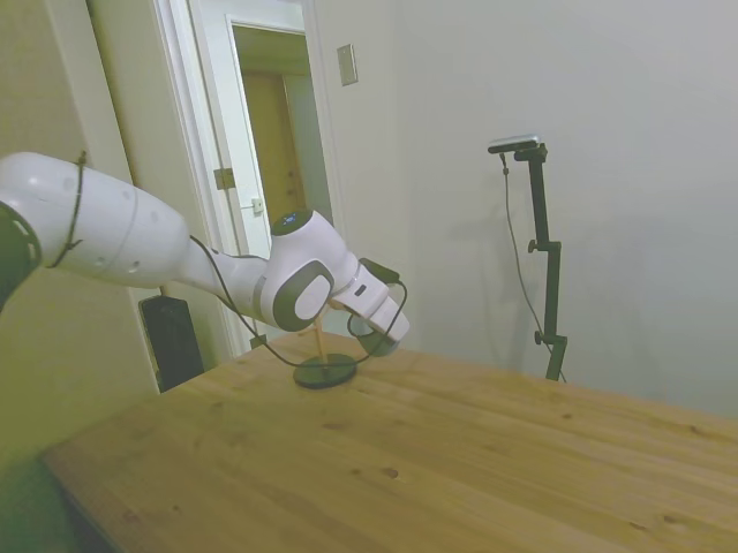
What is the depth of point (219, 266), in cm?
68.5
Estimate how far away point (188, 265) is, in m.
0.636
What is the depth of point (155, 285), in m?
0.522
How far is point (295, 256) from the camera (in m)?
0.655
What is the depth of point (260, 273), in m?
0.687
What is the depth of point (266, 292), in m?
0.652
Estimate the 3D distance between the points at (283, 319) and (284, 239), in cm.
11.6
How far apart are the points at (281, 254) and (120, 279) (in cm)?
21.9
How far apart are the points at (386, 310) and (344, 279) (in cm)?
8.5
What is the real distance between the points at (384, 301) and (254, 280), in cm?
20.7
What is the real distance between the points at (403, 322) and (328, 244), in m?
0.184
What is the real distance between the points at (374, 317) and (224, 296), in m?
0.239
